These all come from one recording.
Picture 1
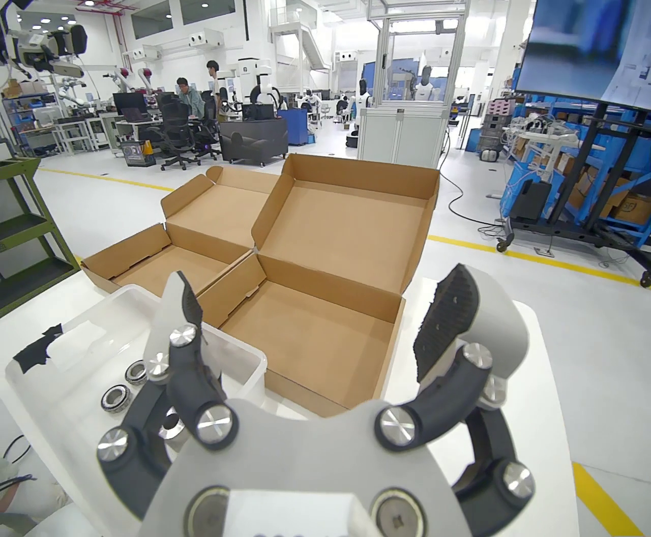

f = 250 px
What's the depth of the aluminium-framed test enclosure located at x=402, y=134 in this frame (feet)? 8.3 feet
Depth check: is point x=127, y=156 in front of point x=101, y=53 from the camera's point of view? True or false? true
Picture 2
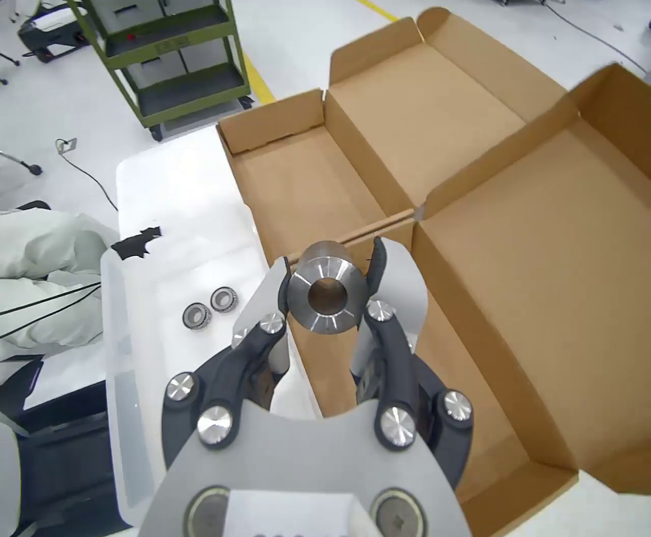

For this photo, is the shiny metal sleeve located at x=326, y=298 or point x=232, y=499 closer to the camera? point x=232, y=499
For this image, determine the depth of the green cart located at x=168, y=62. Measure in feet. 4.3 feet
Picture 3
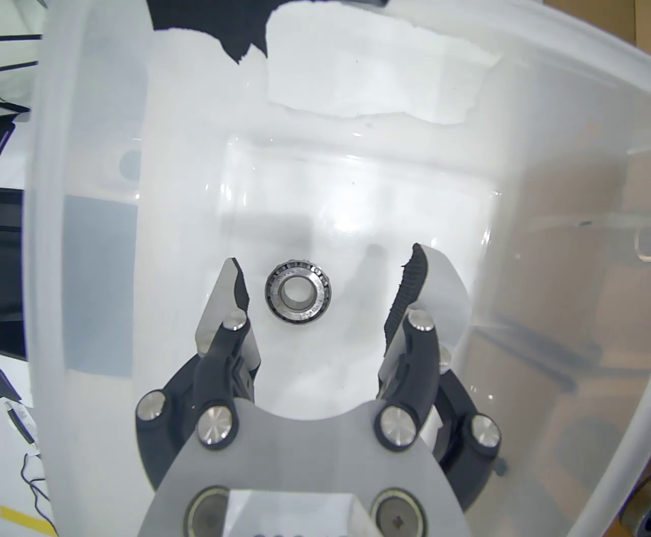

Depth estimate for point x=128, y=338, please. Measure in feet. 0.5 feet
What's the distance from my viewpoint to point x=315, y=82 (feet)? 0.3 feet
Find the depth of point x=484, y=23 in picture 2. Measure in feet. 6.0 feet
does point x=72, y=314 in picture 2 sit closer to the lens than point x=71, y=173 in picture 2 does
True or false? true
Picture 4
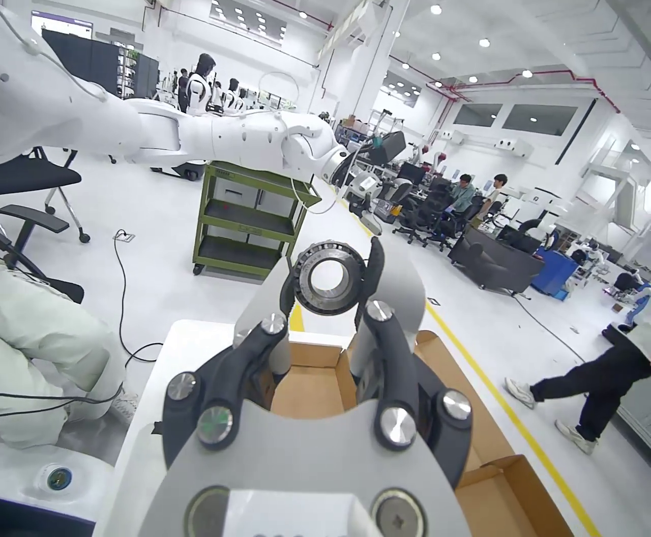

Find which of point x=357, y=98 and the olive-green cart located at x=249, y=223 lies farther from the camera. point x=357, y=98
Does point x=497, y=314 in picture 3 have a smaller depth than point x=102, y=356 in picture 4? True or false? true
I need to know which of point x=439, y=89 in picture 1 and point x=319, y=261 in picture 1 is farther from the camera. point x=439, y=89 in picture 1
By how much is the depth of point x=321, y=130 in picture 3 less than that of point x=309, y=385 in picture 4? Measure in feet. 1.5 feet
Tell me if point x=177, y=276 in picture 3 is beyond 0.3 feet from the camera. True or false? true
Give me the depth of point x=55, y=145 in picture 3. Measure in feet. 0.4 feet
